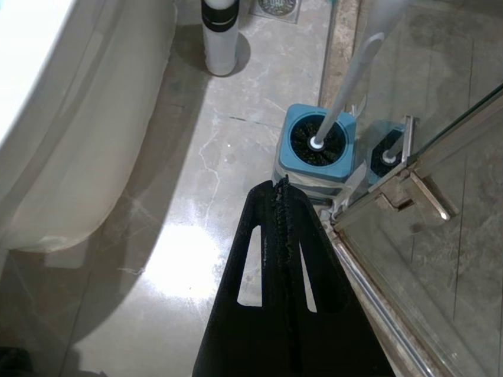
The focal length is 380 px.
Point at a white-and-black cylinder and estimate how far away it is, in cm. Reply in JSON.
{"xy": [221, 35], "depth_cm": 62.9}
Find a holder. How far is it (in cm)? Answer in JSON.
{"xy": [294, 164], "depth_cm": 51.8}
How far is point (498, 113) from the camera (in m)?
0.246
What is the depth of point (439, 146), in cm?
30.6
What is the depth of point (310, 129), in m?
0.540
